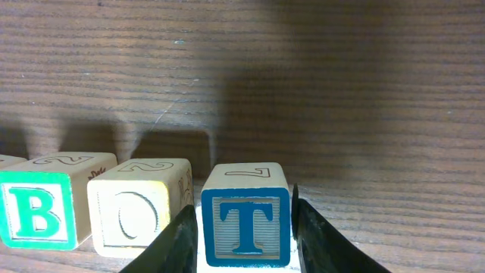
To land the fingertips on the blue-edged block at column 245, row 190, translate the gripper 0.2 cm to the right, 2.2 cm up and 0.8 cm back.
